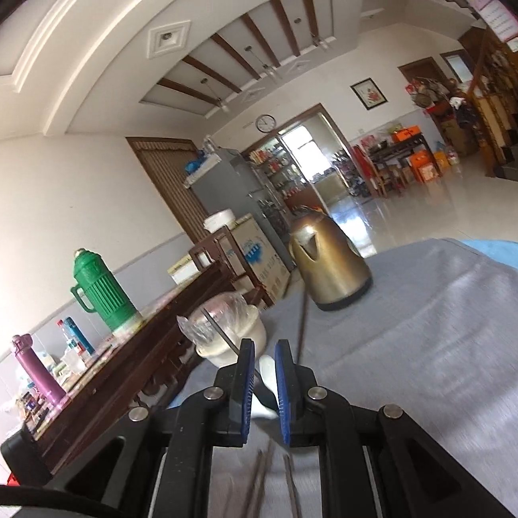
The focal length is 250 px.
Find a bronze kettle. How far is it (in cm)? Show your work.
Pixel: (336, 275)
Edges: (297, 218), (353, 301)
Span in pixels = sqrt((353 - 297)^2 + (301 - 218)^2) = 100 px
Physical span ≈ 21.7 cm
Depth = focal length * physical span / span in pixels = 250 * 21.7 / 100 = 54.2 cm
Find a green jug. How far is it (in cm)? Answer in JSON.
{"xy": [99, 285], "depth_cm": 67.3}
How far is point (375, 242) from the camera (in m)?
2.298
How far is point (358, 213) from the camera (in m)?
3.632
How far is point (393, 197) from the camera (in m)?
3.280
